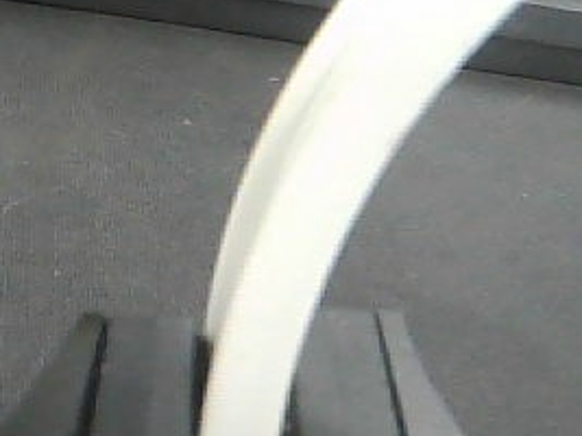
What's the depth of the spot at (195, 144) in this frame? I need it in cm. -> Approx. 79.3 cm
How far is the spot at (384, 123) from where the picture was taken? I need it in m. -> Approx. 0.087 m
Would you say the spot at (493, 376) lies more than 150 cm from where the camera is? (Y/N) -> N
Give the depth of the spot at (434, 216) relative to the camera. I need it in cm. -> Approx. 80.2 cm
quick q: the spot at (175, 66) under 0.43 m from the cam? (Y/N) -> N
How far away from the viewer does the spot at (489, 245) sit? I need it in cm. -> Approx. 78.9 cm
